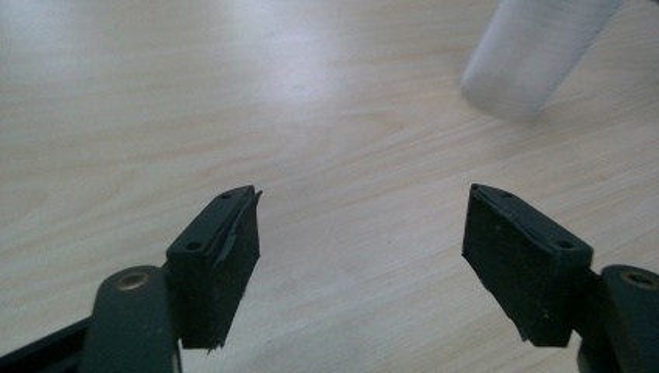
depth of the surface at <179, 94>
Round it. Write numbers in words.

Twenty-four centimetres

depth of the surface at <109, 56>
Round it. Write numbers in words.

Twenty-six centimetres

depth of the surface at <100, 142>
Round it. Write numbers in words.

Twenty-one centimetres

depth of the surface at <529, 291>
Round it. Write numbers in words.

Seven centimetres

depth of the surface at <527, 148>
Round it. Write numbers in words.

Twenty-five centimetres

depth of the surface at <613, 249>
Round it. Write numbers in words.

Twenty centimetres

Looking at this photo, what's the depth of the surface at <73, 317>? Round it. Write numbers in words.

Fifteen centimetres

